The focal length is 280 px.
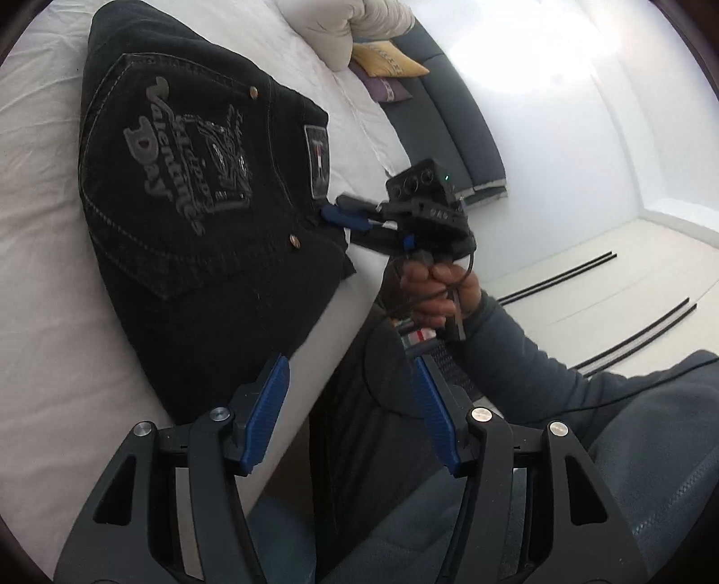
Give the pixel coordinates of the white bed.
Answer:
(40, 314)

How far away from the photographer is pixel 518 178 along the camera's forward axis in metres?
1.314

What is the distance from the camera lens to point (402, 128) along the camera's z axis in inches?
46.91

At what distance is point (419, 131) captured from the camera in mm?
1205

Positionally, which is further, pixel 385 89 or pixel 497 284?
pixel 497 284

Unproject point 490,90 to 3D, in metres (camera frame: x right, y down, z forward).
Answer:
(0.793, -1.195, 1.153)

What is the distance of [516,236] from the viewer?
1.439 metres

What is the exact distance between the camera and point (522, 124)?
3.886ft

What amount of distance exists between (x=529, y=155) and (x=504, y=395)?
5.159ft

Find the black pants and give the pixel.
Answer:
(188,216)

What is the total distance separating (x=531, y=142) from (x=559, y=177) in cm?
27.3

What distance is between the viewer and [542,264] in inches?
56.69

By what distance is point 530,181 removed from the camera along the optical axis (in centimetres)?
129.8

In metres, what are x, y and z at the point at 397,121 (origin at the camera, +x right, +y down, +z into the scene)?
(0.204, -0.855, 1.177)

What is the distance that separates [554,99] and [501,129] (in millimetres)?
507

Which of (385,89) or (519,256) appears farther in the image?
(519,256)

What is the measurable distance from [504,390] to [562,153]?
168.7cm

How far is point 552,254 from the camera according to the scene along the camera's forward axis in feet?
4.631
